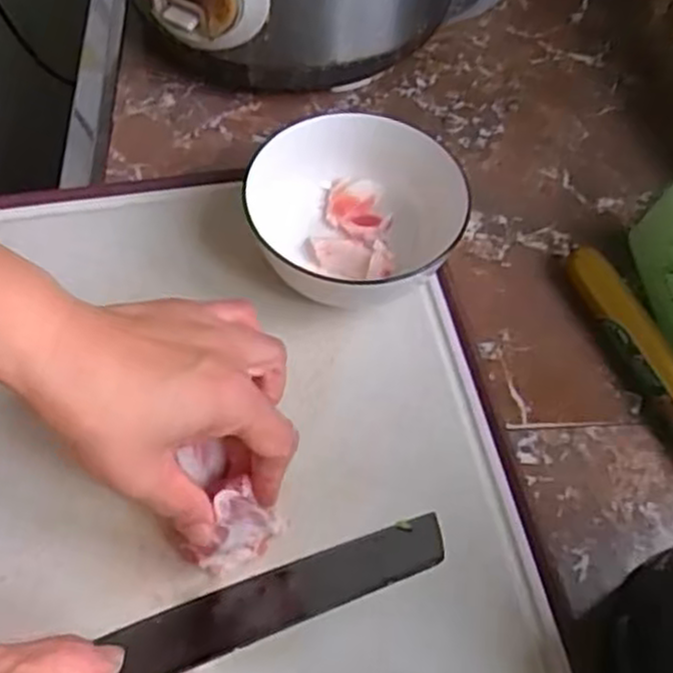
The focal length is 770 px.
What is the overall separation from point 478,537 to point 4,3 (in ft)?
2.65

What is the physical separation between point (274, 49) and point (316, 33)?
32 mm

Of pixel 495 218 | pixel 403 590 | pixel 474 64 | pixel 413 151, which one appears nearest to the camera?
pixel 403 590

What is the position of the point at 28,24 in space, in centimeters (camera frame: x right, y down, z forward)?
(-36.1, -36.5, 85.6)

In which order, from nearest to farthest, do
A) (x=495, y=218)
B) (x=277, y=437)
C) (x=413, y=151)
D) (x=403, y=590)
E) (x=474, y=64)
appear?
(x=277, y=437) < (x=403, y=590) < (x=413, y=151) < (x=495, y=218) < (x=474, y=64)

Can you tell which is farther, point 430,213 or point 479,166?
point 479,166

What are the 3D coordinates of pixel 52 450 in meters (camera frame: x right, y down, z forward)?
(-0.149, 0.059, 0.403)

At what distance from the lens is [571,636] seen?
15.22 inches

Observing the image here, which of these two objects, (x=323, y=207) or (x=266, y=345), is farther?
(x=323, y=207)

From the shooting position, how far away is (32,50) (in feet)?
2.87

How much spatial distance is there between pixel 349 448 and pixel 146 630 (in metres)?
0.13

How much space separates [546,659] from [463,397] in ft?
0.43

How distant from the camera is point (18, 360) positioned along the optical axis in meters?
0.28

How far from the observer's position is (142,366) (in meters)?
0.30

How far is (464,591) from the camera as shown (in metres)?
0.38

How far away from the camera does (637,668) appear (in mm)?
360

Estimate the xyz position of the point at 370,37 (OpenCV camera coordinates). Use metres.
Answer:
(0.024, -0.210, 0.523)

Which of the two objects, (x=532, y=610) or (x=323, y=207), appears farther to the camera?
(x=323, y=207)

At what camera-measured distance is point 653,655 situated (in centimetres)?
35.4

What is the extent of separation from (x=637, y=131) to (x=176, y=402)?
43.2 cm

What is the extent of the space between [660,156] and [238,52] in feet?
1.01

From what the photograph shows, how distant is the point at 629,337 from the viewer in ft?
1.49

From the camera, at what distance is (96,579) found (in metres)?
0.38
